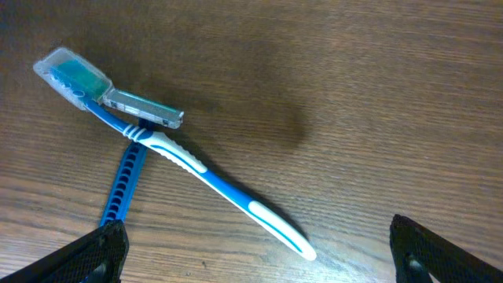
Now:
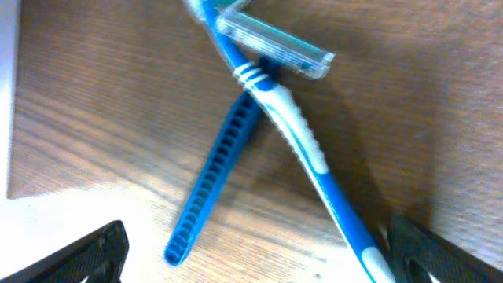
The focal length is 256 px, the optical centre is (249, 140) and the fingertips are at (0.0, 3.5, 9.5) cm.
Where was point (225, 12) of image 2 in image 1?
[109, 93]
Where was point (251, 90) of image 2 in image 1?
[137, 140]
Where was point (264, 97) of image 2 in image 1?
[148, 141]
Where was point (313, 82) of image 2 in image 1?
[175, 131]
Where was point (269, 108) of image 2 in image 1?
[154, 147]
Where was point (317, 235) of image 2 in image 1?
[198, 234]
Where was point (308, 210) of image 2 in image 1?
[190, 217]
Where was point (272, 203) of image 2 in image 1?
[164, 217]
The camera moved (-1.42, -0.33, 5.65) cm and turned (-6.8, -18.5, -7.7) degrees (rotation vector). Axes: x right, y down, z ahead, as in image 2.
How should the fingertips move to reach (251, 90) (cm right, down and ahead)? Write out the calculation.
Same point in image 1: (137, 140)
Lens distortion: small
With the camera's turn undone = (137, 140) rotated by (6.8, 18.5, 7.7) degrees = (228, 102)
Disparity in x = 228 − 251 = -23 px
Pixels from centre = 228 − 249 = -21 px
Depth = (focal length × move right − pixels from centre × move ahead) / disparity = (256 × (-1.42) − (-21) × 5.65) / (-23) = (-363.52 − (-118.65)) / (-23) = -244.87 / (-23) = 10.6 cm
Right of the camera = (x − centre x) × depth / focal length = (251 − 249) × 10.6 / 256 = 0.1 cm
Down from the camera = (y − centre y) × depth / focal length = (90 − 140) × 10.6 / 256 = -2.1 cm
Offset = (right, down, depth) − fingertips = (0.1, -2.1, 10.6) − (0.0, 3.5, 9.5) = (0.1, -5.6, 1.1) cm
Would the fingertips close on that exact spot? no
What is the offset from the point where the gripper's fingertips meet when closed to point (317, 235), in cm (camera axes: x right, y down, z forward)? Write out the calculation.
Same point in image 1: (198, 234)
Lens distortion: small
With the camera's turn undone = (198, 234) rotated by (6.8, 18.5, 7.7) degrees = (272, 198)
Disparity in x = 272 − 317 = -45 px
Pixels from centre = 272 − 249 = 23 px
Depth = (focal length × move right − pixels from centre × move ahead) / disparity = (256 × (-1.42) − 23 × 5.65) / (-45) = (-363.52 − 129.95) / (-45) = -493.47 / (-45) = 11.0 cm
Right of the camera = (x − centre x) × depth / focal length = (317 − 249) × 11.0 / 256 = 2.9 cm
Down from the camera = (y − centre y) × depth / focal length = (235 − 140) × 11.0 / 256 = 4.1 cm
Offset = (right, down, depth) − fingertips = (2.9, 4.1, 11.0) − (0.0, 3.5, 9.5) = (2.9, 0.6, 1.5) cm
Would the fingertips close on that exact spot? maybe
